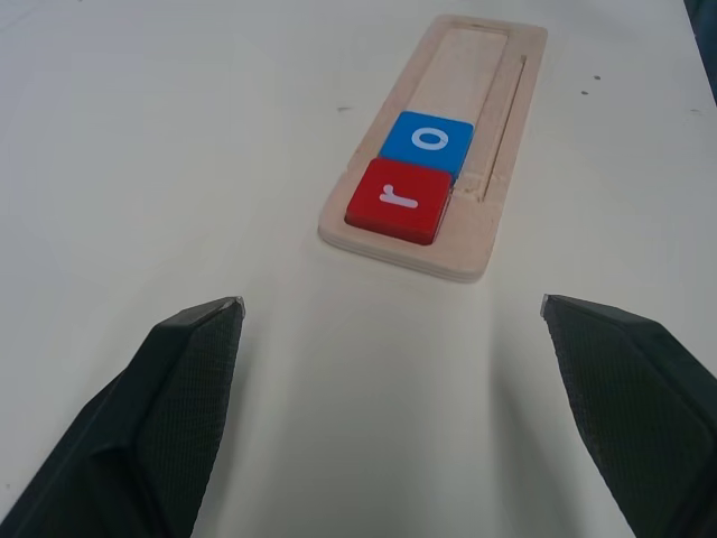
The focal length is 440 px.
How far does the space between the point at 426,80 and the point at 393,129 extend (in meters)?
0.050

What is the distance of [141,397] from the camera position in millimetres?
62

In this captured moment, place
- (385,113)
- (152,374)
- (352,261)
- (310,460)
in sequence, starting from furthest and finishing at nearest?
1. (385,113)
2. (352,261)
3. (310,460)
4. (152,374)

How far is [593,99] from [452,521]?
0.180 meters

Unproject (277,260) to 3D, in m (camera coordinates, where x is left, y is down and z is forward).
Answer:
(0.026, -0.003, 0.141)

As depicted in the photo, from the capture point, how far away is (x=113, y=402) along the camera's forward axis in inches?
2.42

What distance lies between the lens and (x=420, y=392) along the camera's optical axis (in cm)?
11.5

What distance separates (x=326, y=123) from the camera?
18.3 cm

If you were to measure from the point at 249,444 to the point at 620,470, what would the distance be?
0.080 metres

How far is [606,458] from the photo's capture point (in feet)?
0.258

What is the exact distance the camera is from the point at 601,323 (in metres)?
0.080

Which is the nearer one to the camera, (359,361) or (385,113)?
(359,361)

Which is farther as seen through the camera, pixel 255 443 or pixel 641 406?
pixel 255 443

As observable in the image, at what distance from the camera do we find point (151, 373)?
6.6cm

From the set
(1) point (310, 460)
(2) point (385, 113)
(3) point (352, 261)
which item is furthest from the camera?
(2) point (385, 113)

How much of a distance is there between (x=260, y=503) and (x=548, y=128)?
0.169 metres

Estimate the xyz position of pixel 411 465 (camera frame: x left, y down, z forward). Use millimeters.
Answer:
(-13, 47, 105)

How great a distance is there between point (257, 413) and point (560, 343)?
7.6 cm

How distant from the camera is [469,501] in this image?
0.327 ft

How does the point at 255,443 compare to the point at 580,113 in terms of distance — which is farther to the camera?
the point at 580,113

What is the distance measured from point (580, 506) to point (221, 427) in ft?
0.262

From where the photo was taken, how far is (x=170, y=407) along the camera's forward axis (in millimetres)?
65

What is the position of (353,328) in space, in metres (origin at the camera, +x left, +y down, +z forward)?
(0.002, 0.016, 0.126)
